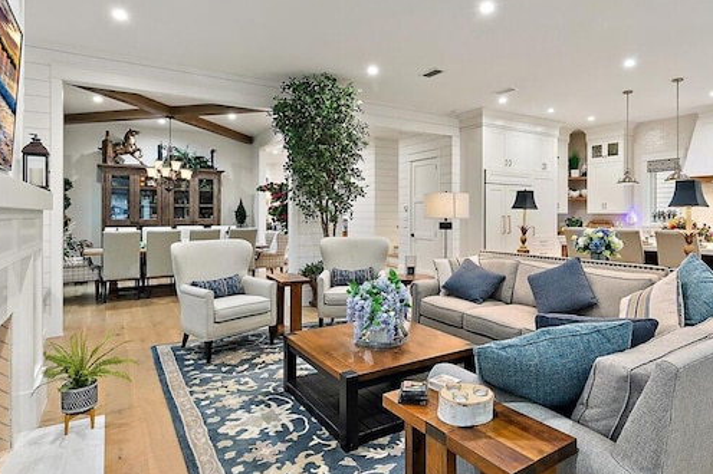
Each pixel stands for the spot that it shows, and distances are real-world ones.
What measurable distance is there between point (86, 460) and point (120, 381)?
128 cm

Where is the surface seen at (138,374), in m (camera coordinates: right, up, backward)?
(-1.62, -1.03, -3.53)

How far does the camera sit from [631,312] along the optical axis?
236cm

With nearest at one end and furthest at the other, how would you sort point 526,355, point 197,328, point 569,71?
point 526,355
point 197,328
point 569,71

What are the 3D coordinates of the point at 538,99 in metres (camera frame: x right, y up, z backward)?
(2.56, 1.93, -6.08)

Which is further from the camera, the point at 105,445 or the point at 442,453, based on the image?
the point at 105,445

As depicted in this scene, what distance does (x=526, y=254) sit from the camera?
4249 mm

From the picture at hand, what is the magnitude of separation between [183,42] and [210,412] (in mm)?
3371

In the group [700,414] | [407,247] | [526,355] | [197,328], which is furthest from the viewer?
[407,247]

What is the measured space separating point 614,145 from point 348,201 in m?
5.23

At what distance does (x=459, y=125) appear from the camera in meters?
7.15

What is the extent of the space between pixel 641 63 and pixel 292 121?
3.88 m

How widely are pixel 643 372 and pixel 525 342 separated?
357 millimetres

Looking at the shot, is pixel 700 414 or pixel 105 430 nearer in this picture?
pixel 700 414

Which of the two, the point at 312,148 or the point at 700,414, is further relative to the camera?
the point at 312,148

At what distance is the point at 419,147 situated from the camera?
787cm

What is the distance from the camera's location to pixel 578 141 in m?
8.69

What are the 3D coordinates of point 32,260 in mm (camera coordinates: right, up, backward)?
(-1870, -136, -2767)

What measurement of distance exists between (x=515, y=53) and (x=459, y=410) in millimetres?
4099

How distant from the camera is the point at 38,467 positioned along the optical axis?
2151 mm

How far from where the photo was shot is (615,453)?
3.85ft

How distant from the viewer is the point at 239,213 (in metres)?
9.67

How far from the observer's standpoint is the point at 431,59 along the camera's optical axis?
4.63 m
